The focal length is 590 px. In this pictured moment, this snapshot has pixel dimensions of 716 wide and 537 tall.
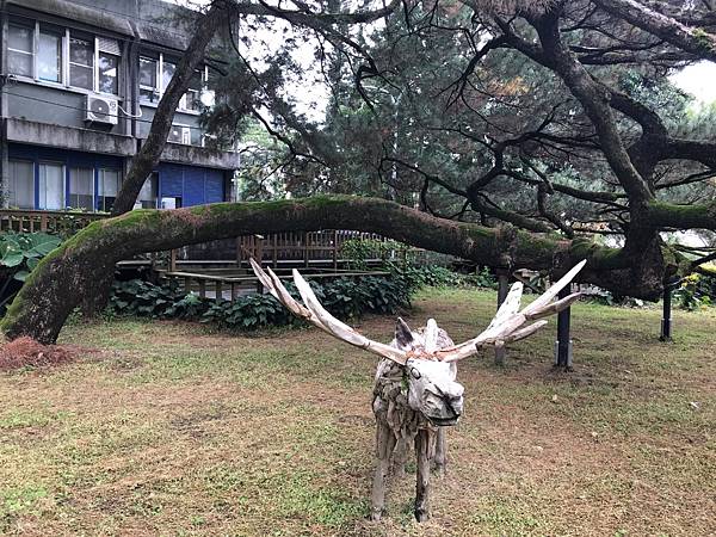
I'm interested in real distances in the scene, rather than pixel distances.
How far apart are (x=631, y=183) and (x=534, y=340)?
386 cm

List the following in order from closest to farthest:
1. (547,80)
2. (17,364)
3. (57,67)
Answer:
(17,364) → (547,80) → (57,67)

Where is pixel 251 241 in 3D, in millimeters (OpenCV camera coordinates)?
(-2016, -507, 11086)

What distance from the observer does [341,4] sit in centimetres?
870

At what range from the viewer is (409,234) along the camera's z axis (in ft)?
21.0

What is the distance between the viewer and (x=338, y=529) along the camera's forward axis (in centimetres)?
288

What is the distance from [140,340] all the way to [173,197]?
982 cm

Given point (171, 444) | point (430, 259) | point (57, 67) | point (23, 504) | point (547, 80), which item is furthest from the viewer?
point (430, 259)

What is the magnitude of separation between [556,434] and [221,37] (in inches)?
316

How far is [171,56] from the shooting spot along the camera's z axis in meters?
16.4

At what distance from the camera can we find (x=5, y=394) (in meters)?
4.96

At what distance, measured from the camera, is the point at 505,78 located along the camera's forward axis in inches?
330

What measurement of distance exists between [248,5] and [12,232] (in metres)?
4.98

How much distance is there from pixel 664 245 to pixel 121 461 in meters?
5.51

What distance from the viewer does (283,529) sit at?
2.88 m

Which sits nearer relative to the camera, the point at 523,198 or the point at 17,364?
the point at 17,364

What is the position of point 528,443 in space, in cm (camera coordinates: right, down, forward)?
(123, 126, 423)

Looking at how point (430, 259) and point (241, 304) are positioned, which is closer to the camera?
point (241, 304)

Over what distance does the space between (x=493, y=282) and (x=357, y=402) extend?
1202cm

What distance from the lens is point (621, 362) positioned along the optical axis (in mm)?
7270

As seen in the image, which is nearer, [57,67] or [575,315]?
[575,315]

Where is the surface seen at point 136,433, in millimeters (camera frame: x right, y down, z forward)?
(-1559, 1164, 4137)

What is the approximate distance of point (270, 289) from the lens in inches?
114
